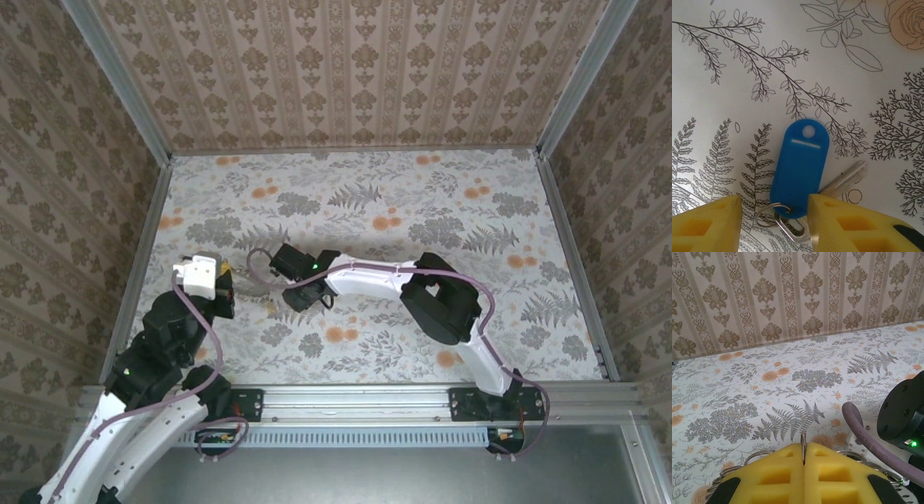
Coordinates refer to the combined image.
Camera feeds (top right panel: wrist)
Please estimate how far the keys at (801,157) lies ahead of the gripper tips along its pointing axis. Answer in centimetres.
1.2 cm.
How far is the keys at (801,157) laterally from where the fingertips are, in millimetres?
13 mm right.
